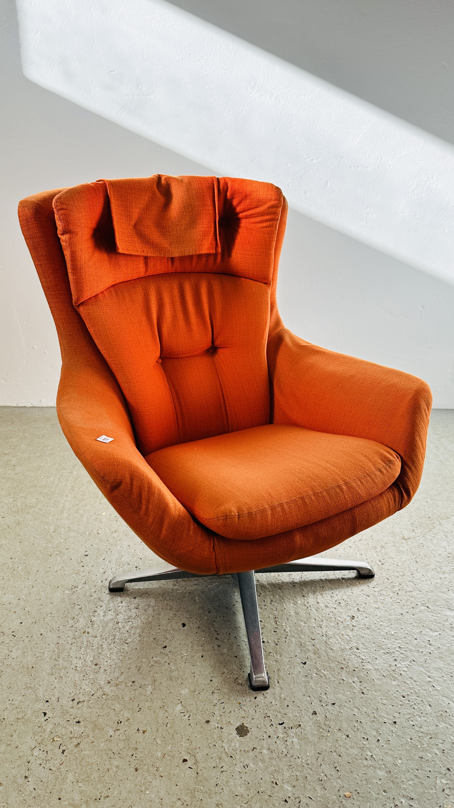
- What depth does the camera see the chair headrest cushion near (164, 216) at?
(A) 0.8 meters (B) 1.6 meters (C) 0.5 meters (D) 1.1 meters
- B
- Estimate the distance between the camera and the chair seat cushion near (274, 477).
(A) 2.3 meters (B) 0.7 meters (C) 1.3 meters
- C
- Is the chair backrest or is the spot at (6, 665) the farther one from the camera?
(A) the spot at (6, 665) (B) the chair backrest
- B
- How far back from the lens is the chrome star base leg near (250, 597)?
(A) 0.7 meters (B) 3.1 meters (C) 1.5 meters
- C
